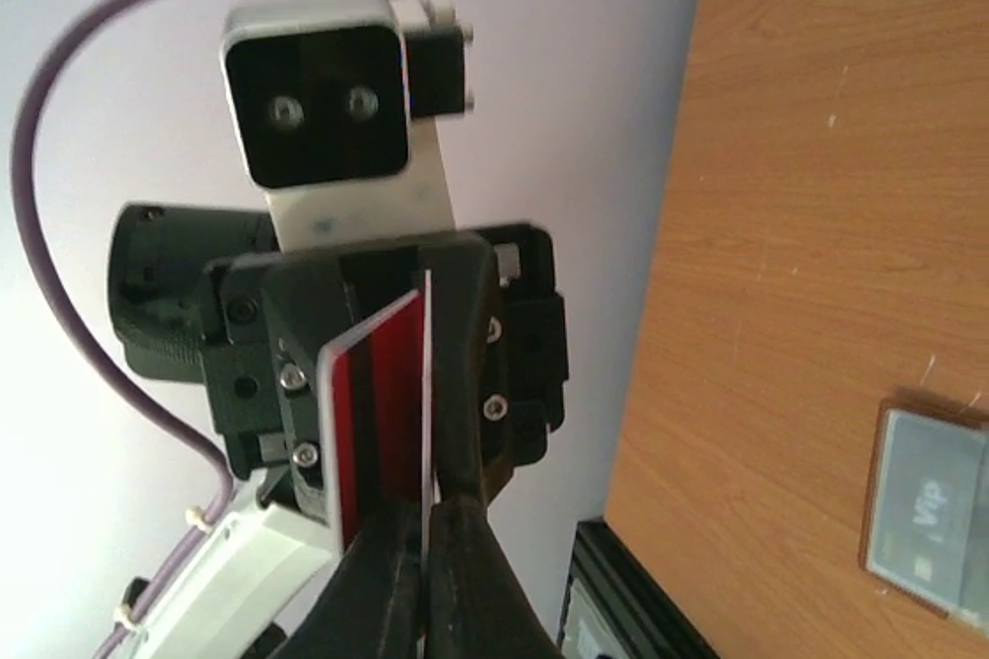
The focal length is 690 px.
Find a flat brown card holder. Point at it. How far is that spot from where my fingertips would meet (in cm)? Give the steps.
Where the fingertips would meet: pixel (433, 520), depth ≈ 9.6 cm
Flat brown card holder: pixel (928, 515), depth ≈ 36.1 cm
Forward = object depth − fingertip depth = 36.1 − 9.6 = 26.5 cm
Right of the fingertips ≈ 26.5 cm
Down from the fingertips ≈ 8.9 cm
Straight-line distance = √(forward² + right² + down²) = √(26.5² + 26.5² + 8.9²) = 38.5 cm
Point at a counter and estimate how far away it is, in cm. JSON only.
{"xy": [813, 129], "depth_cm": 49.5}
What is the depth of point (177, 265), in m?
0.255
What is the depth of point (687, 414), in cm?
61.7
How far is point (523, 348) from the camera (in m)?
0.201
